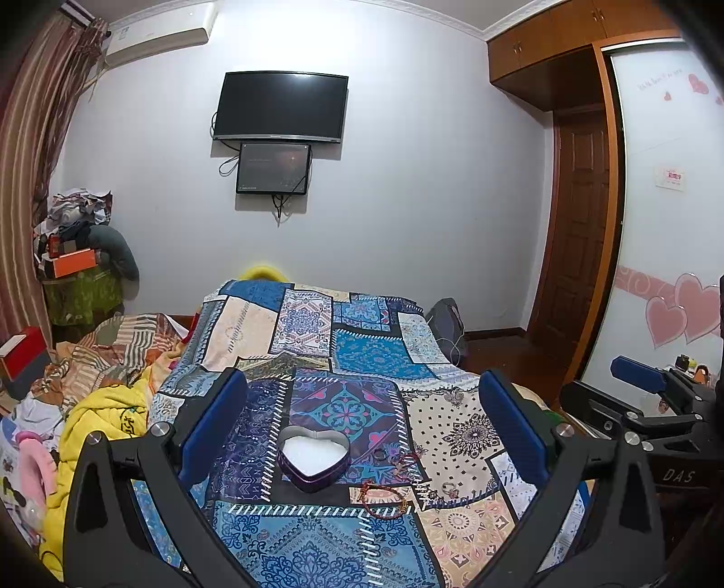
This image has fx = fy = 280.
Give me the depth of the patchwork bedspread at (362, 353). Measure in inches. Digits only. 29.9
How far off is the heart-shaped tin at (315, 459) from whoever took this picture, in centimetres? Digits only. 30.1
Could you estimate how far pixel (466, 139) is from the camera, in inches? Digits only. 61.8
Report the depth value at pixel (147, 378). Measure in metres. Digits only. 0.503
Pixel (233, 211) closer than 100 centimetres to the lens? no
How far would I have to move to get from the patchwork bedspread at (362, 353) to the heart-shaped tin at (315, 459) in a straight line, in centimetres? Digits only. 46.3
